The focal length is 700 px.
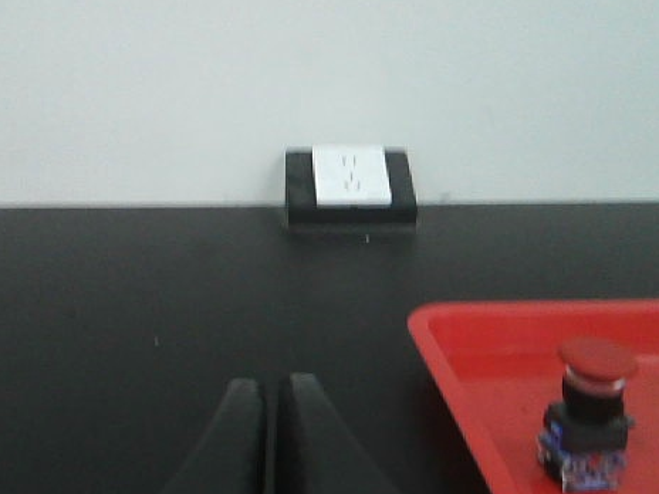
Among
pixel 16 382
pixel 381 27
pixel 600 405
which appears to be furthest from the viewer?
pixel 381 27

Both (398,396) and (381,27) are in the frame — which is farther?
(381,27)

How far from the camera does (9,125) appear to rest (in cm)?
80.7

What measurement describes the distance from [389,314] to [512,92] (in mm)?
397

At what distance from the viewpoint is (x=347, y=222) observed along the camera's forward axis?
79.7 cm

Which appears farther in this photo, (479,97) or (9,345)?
(479,97)

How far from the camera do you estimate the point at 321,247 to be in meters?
0.736

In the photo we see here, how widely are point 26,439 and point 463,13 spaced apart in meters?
0.651

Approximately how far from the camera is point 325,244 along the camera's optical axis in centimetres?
74.5

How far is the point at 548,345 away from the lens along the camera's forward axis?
535 millimetres

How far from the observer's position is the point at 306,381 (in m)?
0.112

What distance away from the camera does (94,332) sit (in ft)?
1.781

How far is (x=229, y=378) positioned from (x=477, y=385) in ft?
0.559

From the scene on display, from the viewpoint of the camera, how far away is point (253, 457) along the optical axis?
9.0 centimetres

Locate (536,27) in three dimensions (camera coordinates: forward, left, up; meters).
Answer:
(0.835, -0.236, 0.253)

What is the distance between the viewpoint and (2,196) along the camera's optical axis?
0.837 meters

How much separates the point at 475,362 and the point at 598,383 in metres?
0.150

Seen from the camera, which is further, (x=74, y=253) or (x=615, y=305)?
(x=74, y=253)

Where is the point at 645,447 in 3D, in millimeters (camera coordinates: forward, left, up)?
(431, -185, -118)

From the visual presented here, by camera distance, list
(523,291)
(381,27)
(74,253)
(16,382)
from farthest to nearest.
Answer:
(381,27) → (74,253) → (523,291) → (16,382)

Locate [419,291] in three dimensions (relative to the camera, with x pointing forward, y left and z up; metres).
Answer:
(0.641, -0.081, -0.041)

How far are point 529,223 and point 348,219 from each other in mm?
210

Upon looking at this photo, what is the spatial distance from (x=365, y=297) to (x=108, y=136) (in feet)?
1.308
